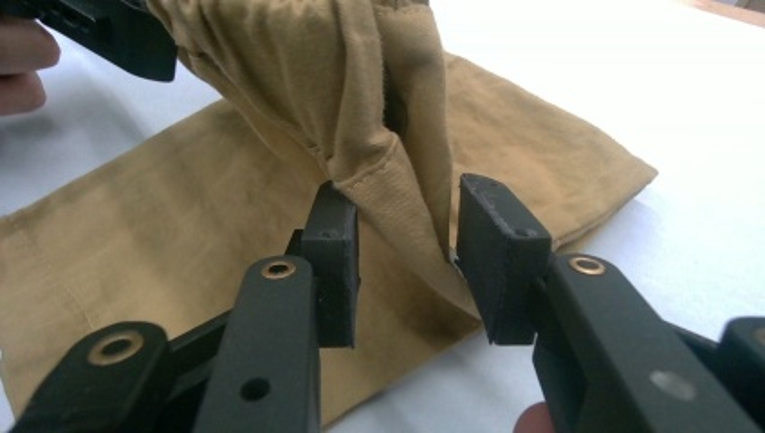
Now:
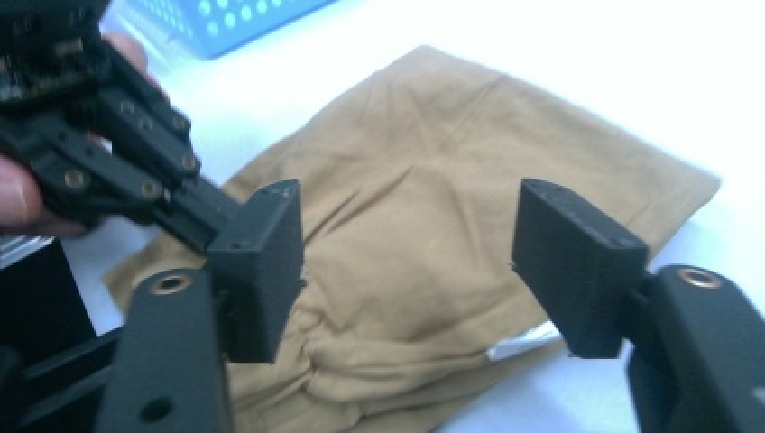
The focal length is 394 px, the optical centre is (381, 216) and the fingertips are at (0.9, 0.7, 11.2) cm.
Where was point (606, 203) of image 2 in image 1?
[552, 178]
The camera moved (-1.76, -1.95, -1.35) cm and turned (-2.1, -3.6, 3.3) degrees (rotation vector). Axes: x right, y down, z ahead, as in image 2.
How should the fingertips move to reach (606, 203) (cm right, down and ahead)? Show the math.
Match in image 1: (552, 178)
Lens distortion: small
With the camera's turn undone = (552, 178) rotated by (2.1, 3.6, -3.3) degrees = (580, 151)
Parallax in y = 151 - 203 = -52 px
Pixels from centre = 151 - 216 = -65 px
Depth = (focal length * move down - pixels from centre * move ahead) / parallax = (394 * (-1.95) - (-65) * (-1.35)) / (-52) = (-768.3 - 87.75) / (-52) = -856.05 / (-52) = 16.5 cm
Right of the camera = (x - centre x) * depth / focal length = (606 - 381) * 16.5 / 394 = 9.4 cm
Down from the camera = (y - centre y) * depth / focal length = (203 - 216) * 16.5 / 394 = -0.5 cm
Offset = (right, down, depth) - fingertips = (9.4, -0.5, 16.5) - (0.9, 0.7, 11.2) = (8.5, -1.2, 5.3) cm
Between the fingers? no
